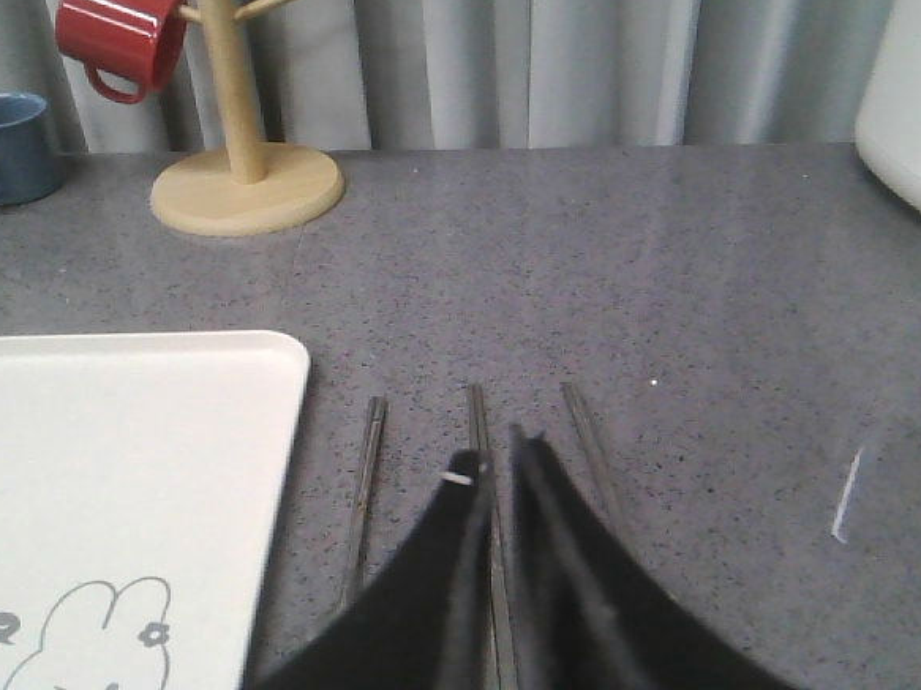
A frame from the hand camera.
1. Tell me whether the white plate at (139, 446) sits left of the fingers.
yes
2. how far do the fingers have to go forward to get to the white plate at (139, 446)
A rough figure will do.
0.25 metres
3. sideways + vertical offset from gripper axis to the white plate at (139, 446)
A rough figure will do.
left: 0.18 metres; down: 0.14 metres
